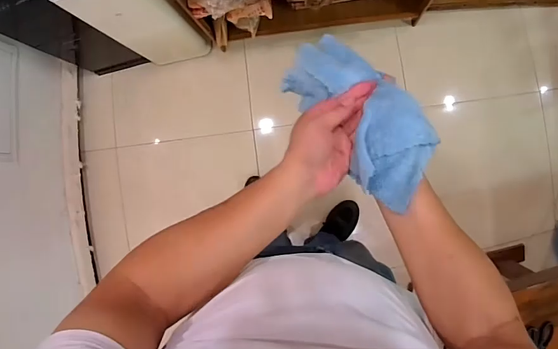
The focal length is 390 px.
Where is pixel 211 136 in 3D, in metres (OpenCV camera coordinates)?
(-0.267, -0.145, 1.523)

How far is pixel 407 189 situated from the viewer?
1.444ft

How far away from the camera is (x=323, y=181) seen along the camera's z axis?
46.2 cm

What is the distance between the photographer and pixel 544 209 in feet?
4.68

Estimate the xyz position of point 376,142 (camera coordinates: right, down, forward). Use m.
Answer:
(0.116, -0.037, 0.455)

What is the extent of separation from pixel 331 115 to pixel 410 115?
0.316 feet

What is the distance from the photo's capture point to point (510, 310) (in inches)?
14.07

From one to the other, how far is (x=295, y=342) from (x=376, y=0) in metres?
1.32

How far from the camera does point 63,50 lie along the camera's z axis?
1.42m

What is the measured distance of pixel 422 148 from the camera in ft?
1.49

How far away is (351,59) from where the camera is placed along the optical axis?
1.648 feet

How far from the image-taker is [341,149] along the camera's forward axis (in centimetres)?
48.6

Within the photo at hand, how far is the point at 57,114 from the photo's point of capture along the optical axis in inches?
55.69

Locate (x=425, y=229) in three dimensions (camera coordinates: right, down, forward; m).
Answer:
(0.166, 0.066, 0.426)
